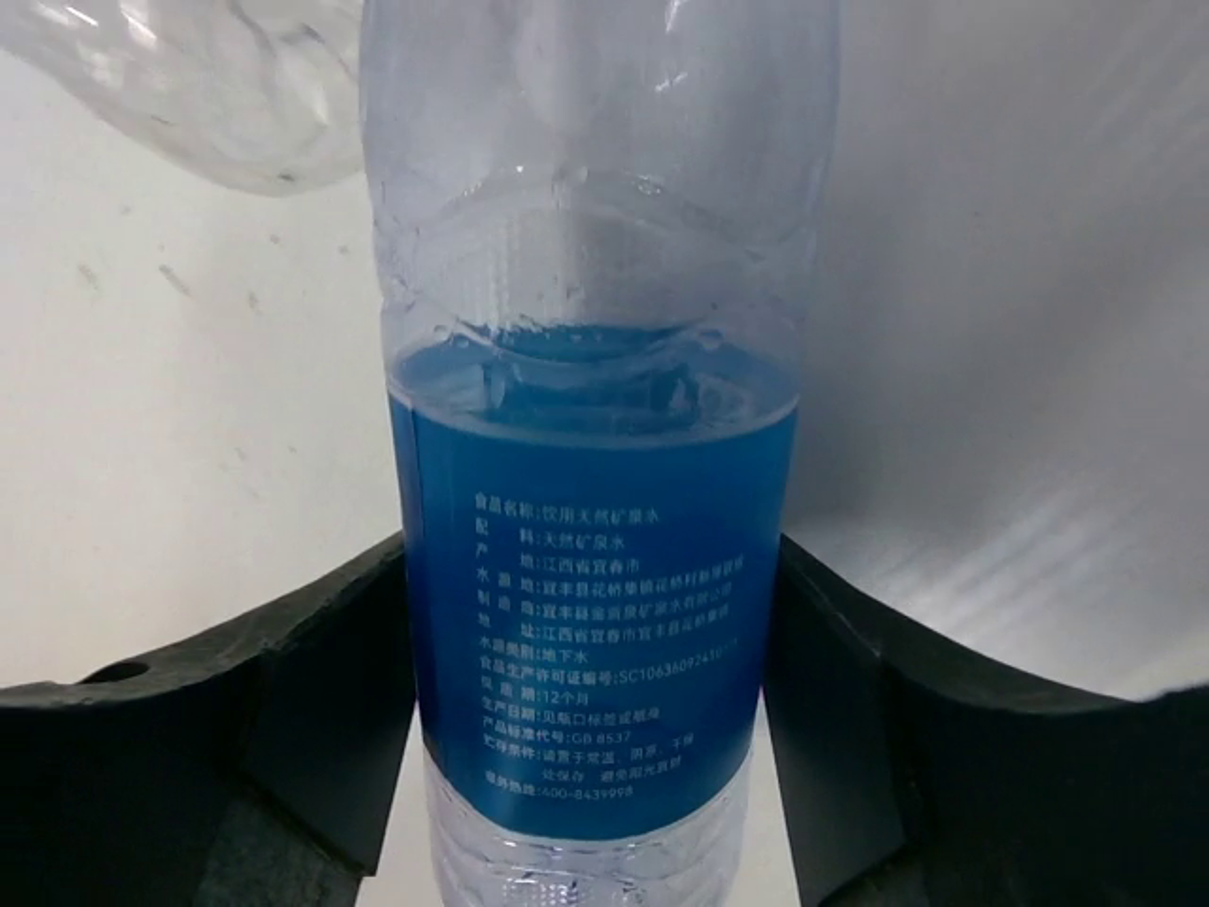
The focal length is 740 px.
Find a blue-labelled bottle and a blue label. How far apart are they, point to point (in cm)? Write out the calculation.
Blue-labelled bottle: pixel (597, 171), depth ~ 9.4 cm
Blue label: pixel (590, 581), depth ~ 9.6 cm
Gap in the image plane ~ 5.2 cm
Depth gap = 9.6 - 9.4 = 0.2 cm
Straight-line distance = sqrt(gap in the image plane**2 + depth gap**2) = sqrt(5.2**2 + 0.2**2) = 5.2 cm
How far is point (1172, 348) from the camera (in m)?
0.113
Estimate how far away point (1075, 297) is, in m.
0.115
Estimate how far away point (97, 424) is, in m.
0.241
